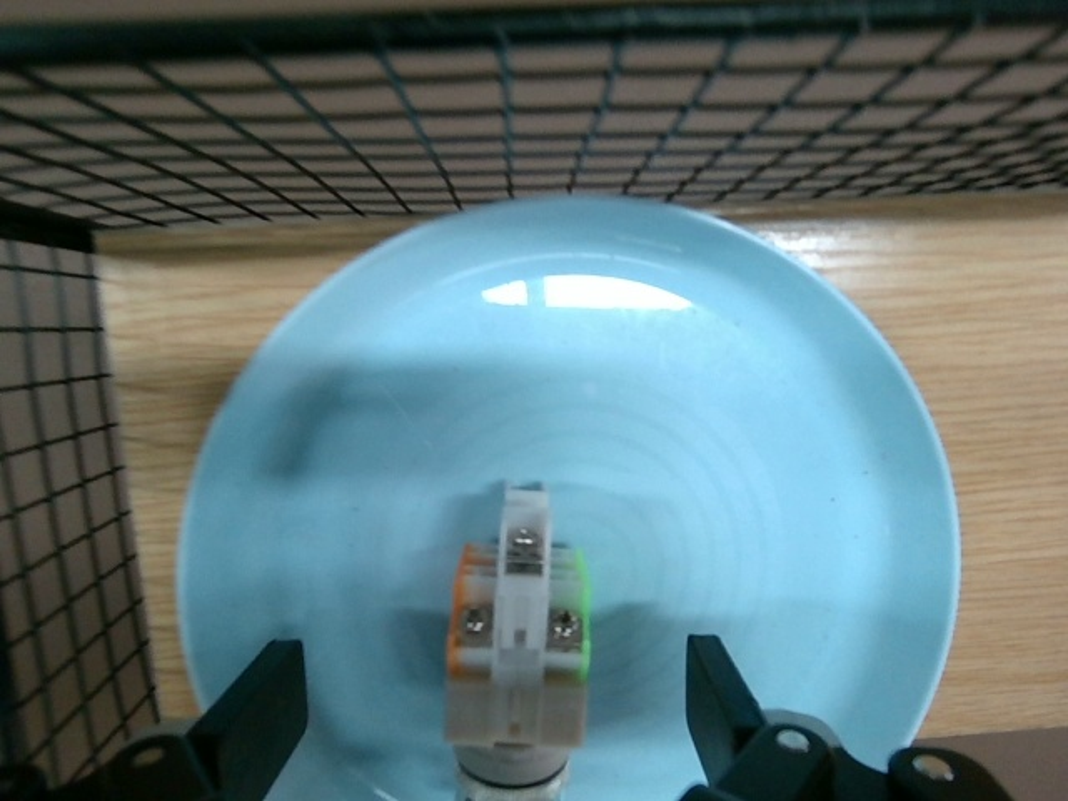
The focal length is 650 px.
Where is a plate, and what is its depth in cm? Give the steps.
Pixel: (735, 449)
Opposite edges: (187, 498), (955, 498)
Size in pixels = 955 − 187 = 768 px
Actual size ≈ 18.0 cm
Depth = focal length × actual size / size in pixels = 650 × 18.0 / 768 = 15.2 cm
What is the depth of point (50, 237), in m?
0.151
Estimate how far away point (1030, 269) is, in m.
0.168
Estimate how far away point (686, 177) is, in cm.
13.5
